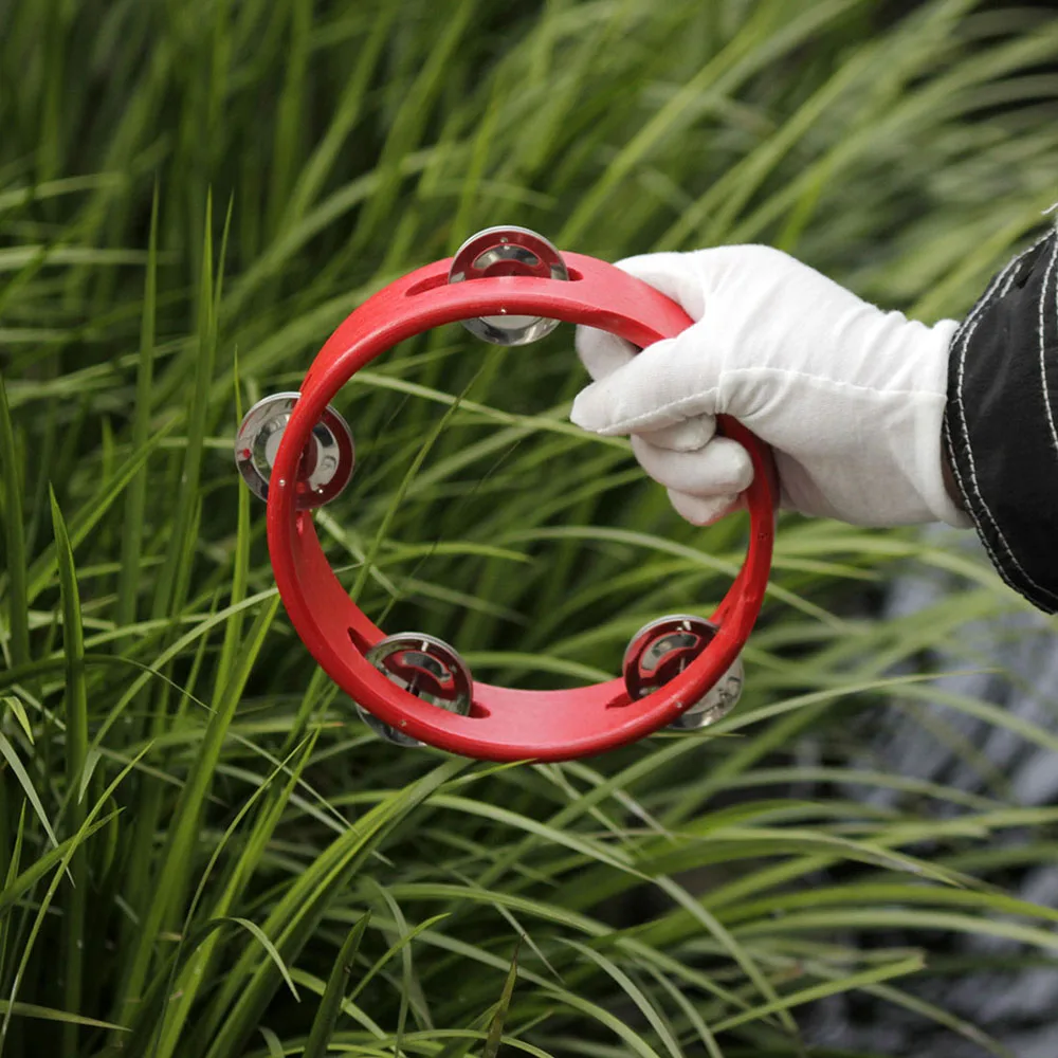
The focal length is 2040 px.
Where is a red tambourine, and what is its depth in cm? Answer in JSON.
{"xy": [422, 663], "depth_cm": 63.6}
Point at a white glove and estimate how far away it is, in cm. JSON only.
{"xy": [780, 391], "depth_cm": 60.0}
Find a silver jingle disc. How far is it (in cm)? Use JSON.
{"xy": [672, 659], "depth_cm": 64.1}
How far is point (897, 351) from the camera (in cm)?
61.7
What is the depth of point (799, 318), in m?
0.610
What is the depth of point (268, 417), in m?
0.606
